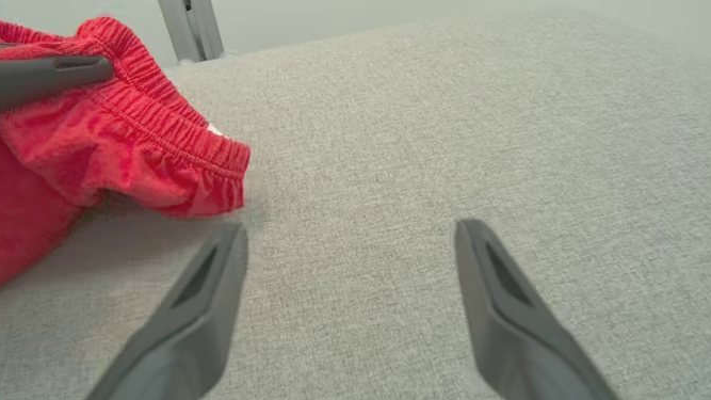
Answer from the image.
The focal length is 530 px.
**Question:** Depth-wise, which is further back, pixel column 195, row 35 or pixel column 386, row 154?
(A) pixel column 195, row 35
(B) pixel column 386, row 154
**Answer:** (A)

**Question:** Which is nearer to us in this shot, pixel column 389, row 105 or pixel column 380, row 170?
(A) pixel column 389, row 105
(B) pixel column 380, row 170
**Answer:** (B)

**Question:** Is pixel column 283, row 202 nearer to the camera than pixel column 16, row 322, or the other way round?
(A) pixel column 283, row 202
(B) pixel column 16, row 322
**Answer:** (B)

